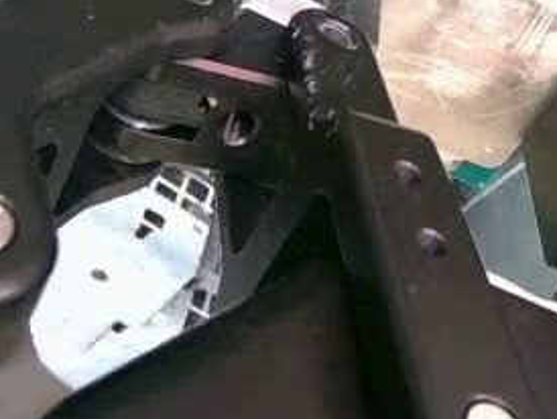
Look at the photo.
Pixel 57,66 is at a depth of 0.08 meters.
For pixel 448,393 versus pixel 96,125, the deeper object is pixel 96,125.
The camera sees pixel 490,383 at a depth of 0.07 meters.
